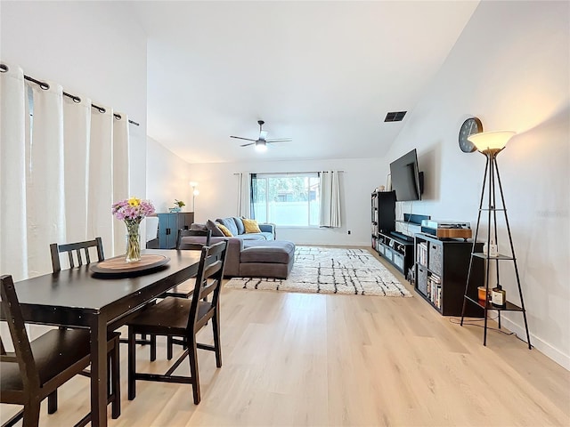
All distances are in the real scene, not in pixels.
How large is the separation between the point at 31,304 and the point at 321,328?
1952 millimetres

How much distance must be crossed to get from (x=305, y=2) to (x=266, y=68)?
1.07 m

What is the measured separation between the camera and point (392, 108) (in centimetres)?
455

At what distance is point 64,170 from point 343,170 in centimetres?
615

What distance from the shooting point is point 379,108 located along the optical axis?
15.0 feet

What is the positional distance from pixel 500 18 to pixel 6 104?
12.7 ft

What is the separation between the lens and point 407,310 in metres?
2.69

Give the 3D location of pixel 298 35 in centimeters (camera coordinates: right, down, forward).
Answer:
(16, -202, 290)

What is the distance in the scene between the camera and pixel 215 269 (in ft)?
5.20

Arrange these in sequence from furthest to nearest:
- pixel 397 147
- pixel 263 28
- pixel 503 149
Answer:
pixel 397 147 > pixel 263 28 > pixel 503 149

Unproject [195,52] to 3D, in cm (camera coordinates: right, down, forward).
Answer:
(-111, -201, 319)

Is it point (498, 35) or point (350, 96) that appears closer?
point (498, 35)

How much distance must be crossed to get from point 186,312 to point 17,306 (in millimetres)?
829

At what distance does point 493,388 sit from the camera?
5.02 feet

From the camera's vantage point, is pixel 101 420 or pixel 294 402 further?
pixel 294 402

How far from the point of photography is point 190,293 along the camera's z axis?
2.00 metres

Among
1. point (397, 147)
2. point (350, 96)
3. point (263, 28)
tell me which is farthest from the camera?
point (397, 147)

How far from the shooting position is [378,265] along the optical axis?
182 inches

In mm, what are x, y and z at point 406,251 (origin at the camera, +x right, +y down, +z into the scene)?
(1816, 565, 3840)

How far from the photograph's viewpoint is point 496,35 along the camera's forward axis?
240 centimetres

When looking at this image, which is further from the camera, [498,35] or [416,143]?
[416,143]

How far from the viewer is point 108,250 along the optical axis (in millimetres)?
2357

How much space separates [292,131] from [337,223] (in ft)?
9.33
